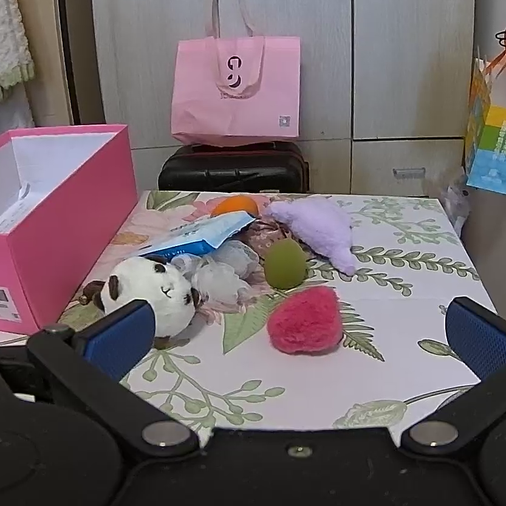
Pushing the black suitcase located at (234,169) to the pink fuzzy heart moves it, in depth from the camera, closer
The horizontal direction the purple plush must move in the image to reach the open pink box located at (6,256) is left.
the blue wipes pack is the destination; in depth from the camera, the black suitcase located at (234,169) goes closer
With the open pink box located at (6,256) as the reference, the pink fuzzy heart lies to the right in the picture.
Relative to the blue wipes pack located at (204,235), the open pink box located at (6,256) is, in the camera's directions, 0.150 m to the left, 0.014 m down and 0.090 m back.
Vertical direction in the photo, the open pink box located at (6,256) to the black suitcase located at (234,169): up.
